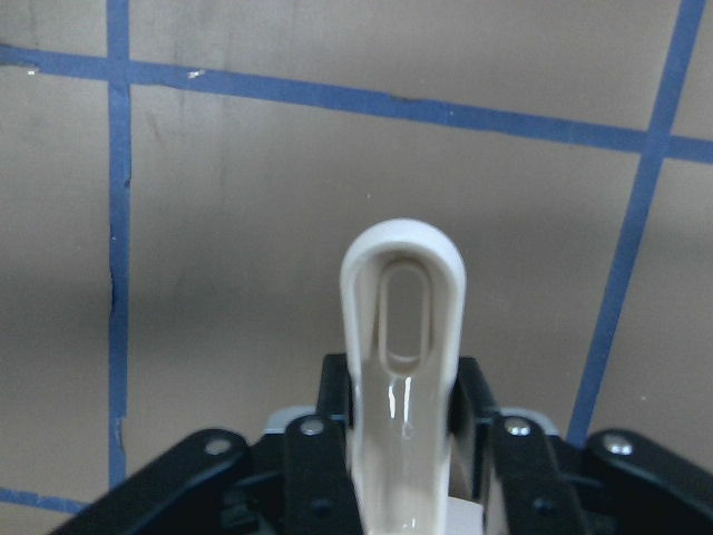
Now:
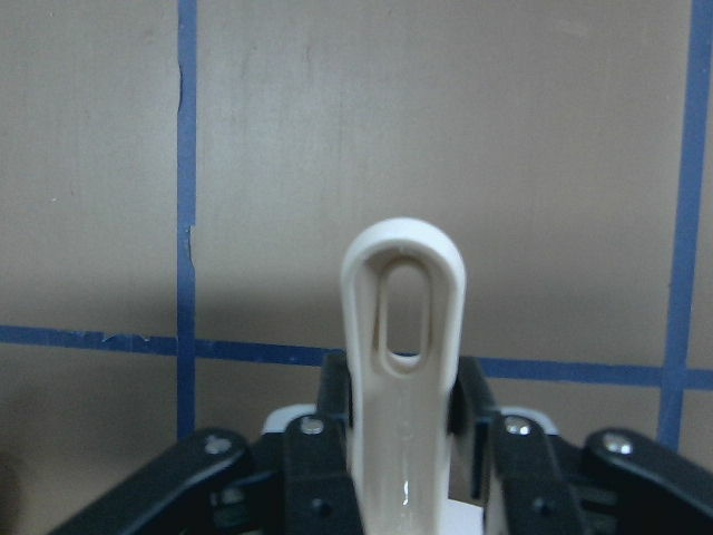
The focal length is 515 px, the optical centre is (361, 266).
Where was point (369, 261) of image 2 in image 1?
moved
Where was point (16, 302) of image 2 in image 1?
out of view
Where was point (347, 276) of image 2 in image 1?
moved
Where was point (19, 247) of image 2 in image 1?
out of view
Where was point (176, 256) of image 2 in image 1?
[108, 442]
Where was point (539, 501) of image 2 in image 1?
on the gripper
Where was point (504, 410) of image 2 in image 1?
on the gripper
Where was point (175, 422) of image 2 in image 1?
out of view
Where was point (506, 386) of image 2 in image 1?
out of view
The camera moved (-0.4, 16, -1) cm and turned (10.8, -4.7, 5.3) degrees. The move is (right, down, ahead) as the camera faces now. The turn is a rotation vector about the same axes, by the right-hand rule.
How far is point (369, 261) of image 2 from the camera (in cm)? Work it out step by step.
Same point in image 1: it moved, so can't triangulate
Depth ≈ 13.3 cm
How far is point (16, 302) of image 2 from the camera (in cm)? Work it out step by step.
Same point in image 1: out of view, so can't triangulate
Depth ≈ 28.6 cm
